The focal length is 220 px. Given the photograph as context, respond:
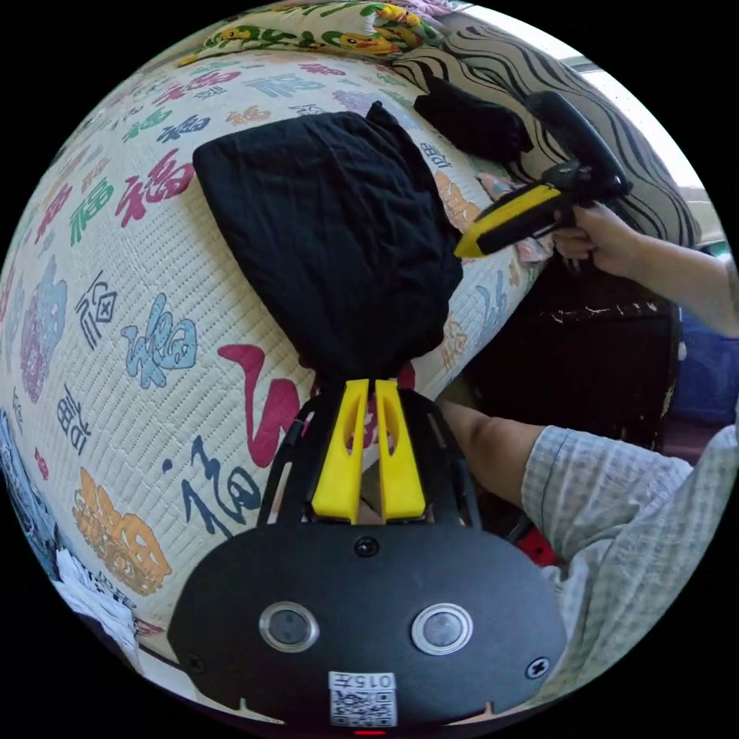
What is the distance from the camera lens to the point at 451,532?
1.88 inches

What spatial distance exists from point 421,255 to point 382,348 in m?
0.135

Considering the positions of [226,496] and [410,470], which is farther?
[226,496]

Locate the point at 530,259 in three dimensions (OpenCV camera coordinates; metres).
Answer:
(0.368, -0.274, 0.376)

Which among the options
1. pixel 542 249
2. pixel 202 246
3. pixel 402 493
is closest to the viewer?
pixel 402 493

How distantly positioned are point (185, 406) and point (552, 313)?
762mm

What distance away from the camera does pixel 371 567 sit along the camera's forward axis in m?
0.041

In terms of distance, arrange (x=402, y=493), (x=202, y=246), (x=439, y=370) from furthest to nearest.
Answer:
(x=439, y=370) > (x=202, y=246) > (x=402, y=493)

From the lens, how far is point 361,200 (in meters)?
0.202

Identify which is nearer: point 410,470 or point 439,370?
point 410,470

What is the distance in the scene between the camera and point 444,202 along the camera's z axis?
28.8cm

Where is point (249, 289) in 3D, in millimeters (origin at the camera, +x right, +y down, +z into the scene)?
(-118, -84, 178)

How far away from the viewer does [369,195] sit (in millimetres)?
206

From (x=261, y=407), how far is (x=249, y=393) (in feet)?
0.056

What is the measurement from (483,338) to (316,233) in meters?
0.305

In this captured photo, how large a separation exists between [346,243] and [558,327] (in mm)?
571

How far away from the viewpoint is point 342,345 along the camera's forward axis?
21.0 cm

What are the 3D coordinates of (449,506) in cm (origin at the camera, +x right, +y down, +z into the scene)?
(2.5, 4.1, 5.9)

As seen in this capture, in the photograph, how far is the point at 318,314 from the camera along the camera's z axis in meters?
0.196

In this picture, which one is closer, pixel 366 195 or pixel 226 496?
pixel 226 496

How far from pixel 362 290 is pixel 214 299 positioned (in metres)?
0.150

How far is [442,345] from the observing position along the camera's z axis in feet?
0.924

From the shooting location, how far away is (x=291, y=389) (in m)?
0.199
